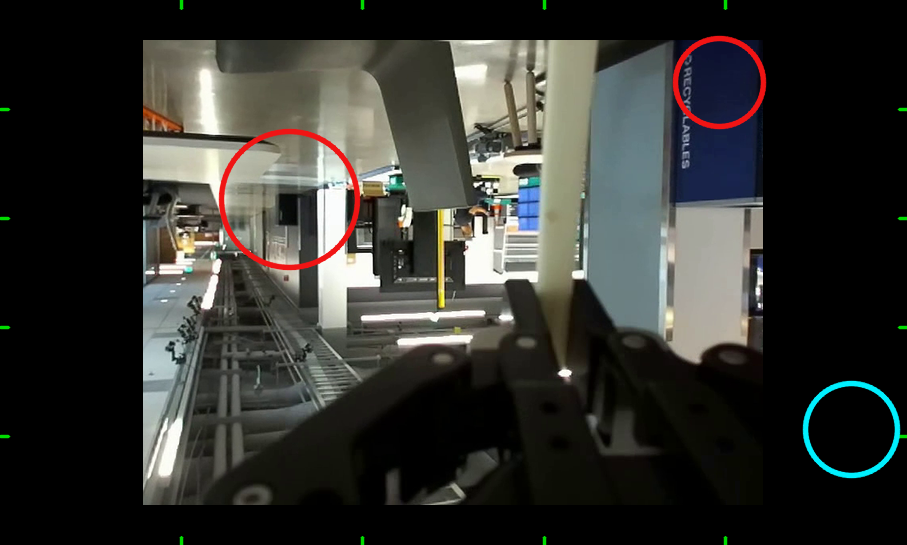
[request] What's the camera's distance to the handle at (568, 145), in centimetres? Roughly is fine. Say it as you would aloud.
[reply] Fourteen centimetres.
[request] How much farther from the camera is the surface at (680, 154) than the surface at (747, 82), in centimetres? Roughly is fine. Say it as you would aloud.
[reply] Thirty-three centimetres.
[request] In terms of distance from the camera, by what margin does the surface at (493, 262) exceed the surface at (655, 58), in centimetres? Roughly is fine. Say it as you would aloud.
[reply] Four hundred eighty-two centimetres.
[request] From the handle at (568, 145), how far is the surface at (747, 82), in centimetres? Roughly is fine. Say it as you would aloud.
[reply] Two hundred twenty centimetres.
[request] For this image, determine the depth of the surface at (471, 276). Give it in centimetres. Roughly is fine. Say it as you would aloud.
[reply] Seven hundred thirty-seven centimetres.
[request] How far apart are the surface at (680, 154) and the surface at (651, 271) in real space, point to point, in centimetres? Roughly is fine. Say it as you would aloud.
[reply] Fifty-two centimetres.
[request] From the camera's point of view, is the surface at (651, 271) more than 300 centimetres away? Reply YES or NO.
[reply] NO.
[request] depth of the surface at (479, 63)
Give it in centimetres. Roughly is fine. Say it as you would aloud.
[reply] Three hundred three centimetres.
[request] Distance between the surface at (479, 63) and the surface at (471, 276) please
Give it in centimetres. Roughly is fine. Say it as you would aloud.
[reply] Four hundred forty-eight centimetres.
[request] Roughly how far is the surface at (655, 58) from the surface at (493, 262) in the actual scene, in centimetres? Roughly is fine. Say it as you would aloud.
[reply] Four hundred ninety centimetres.
